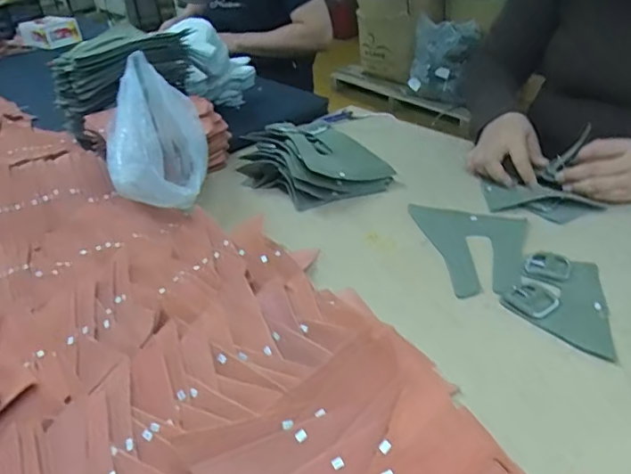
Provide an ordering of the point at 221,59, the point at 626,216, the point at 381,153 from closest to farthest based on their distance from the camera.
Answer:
the point at 626,216, the point at 381,153, the point at 221,59

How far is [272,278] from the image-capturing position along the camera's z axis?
1.803 feet

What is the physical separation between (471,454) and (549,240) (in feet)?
1.216

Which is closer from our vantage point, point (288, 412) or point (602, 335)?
point (288, 412)

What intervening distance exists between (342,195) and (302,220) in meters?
0.074

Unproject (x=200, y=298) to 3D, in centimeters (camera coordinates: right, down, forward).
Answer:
(-11.0, 5.8, 51.2)

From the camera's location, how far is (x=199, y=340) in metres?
0.455

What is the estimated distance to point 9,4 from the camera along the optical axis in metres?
1.529

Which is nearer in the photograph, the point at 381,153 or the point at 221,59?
the point at 381,153

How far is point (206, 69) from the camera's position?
3.118ft

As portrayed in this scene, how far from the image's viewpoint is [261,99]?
1.139 metres

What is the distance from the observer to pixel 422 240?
67.5 centimetres

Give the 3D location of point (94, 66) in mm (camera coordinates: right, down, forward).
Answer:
(-361, -279, 882)

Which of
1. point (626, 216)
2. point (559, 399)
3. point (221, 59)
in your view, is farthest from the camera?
point (221, 59)

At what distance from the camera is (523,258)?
628 mm

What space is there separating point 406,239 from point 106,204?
42.8cm

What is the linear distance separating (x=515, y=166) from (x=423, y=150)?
161 millimetres

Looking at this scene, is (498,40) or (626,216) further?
(498,40)

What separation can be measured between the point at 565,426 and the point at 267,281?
0.980 feet

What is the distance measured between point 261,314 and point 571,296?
329mm

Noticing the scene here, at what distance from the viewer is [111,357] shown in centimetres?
46.9

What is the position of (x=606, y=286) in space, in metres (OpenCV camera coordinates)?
(0.312, 0.053, 0.578)

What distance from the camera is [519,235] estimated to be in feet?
2.206
